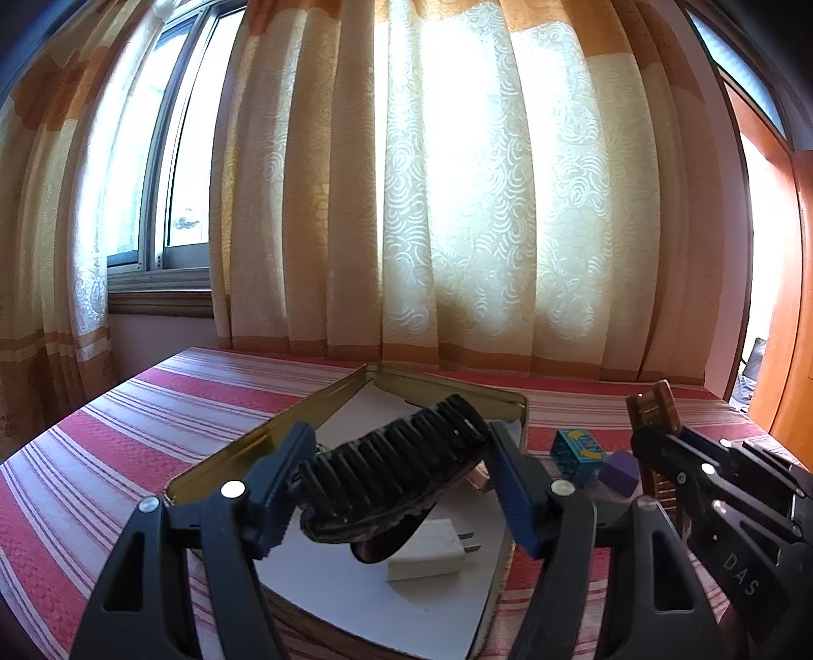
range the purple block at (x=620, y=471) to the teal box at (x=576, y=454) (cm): 5.3
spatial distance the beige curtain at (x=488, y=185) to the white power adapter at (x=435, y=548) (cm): 46.1
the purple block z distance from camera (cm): 18.9
